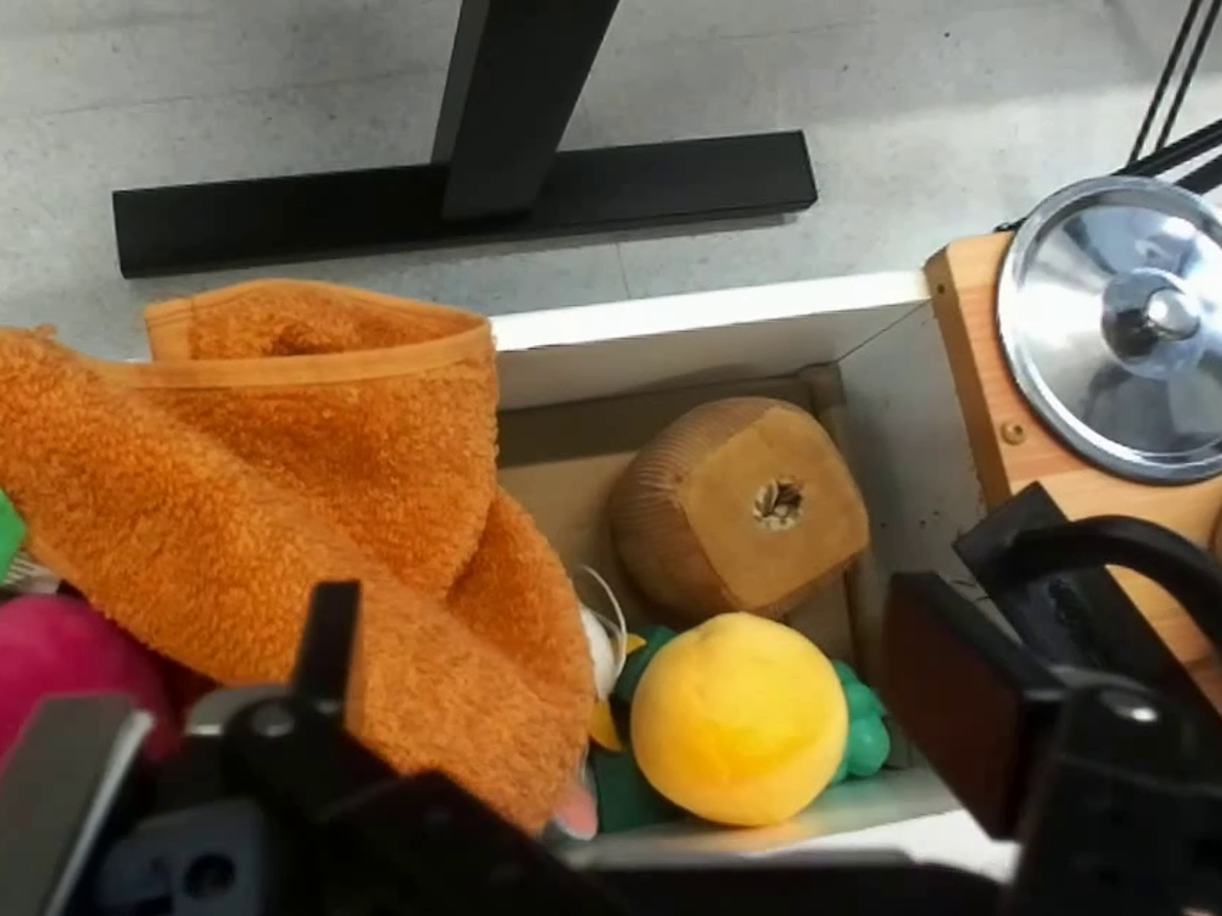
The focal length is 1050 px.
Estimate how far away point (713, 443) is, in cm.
33.1
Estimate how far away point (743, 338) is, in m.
0.342
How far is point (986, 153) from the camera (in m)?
1.001
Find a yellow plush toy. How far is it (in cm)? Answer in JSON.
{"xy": [739, 719], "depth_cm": 30.7}
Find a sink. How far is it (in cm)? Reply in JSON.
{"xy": [697, 308], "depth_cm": 32.8}
